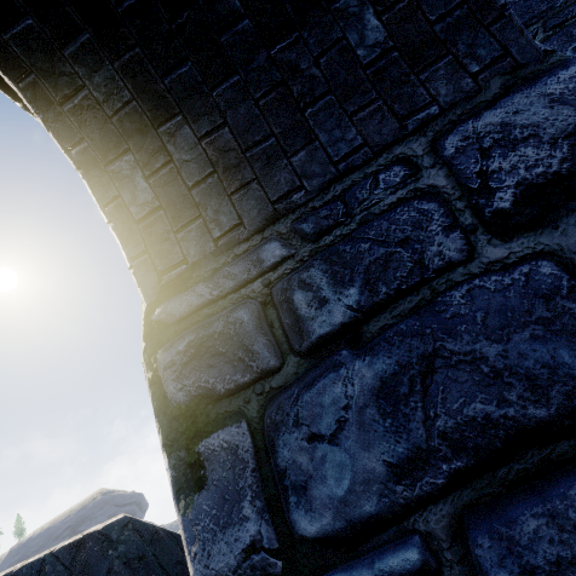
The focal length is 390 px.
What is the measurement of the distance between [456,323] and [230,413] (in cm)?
95

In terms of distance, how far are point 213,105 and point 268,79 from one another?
298 millimetres

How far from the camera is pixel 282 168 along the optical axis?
1.92 meters

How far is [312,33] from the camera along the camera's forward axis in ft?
6.34

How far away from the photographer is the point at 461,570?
1095 mm

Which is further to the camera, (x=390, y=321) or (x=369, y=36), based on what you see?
(x=369, y=36)

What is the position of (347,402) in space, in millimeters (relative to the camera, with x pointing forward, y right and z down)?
(1411, 224, 430)

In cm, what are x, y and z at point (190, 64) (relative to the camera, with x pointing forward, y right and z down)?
(201, -47, -108)

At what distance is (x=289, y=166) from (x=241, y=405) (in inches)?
44.7

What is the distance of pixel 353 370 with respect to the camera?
1.45 metres

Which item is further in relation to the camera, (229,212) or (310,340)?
(229,212)

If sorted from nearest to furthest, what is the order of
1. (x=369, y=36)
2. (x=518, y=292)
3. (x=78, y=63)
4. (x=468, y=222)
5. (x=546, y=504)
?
(x=546, y=504), (x=518, y=292), (x=468, y=222), (x=369, y=36), (x=78, y=63)

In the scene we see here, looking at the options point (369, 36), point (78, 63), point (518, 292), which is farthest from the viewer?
point (78, 63)

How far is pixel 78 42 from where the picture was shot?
198cm

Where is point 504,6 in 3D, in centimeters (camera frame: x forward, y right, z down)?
(177, 95, -122)

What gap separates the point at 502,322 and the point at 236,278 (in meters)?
1.11

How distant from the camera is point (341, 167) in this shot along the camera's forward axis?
1.82 metres

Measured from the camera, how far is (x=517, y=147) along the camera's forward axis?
60.6 inches

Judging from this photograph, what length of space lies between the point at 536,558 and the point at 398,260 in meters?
1.06

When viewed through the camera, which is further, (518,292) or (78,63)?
(78,63)

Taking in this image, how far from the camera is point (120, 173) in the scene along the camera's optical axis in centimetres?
212

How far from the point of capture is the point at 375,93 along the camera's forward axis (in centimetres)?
186

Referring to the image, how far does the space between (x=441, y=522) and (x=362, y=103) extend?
1752 millimetres
